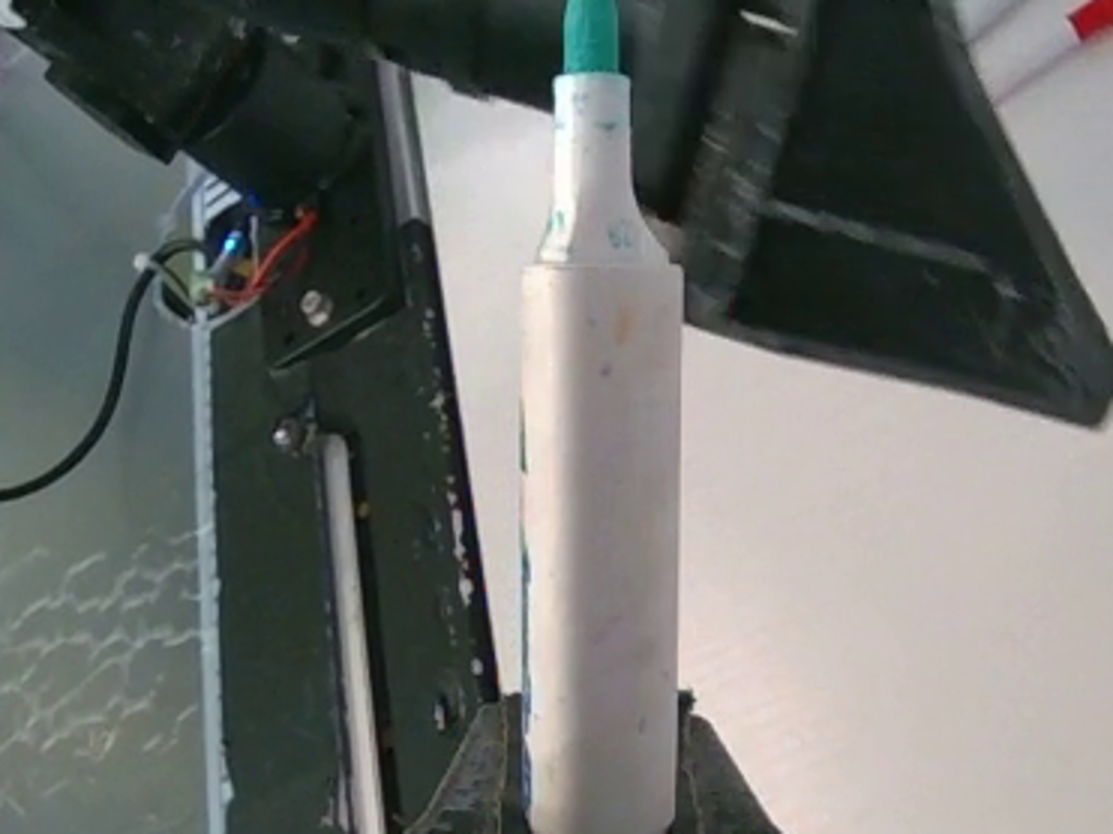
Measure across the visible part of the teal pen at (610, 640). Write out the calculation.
Actual size ≈ 1.2 cm
Edge pixels: (523, 640), (676, 640)
Apparent size = 676 − 523 = 153 px
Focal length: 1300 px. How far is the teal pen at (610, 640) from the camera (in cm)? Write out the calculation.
Depth = focal length × actual size ÷ apparent size = 1300 × 1.2 ÷ 153 = 10.2 cm
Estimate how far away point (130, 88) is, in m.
0.47
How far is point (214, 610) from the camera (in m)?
0.52
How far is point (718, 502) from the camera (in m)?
0.41
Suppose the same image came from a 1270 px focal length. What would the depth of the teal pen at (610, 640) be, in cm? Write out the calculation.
Depth = focal length × actual size ÷ apparent size = 1270 × 1.2 ÷ 153 = 10.0 cm
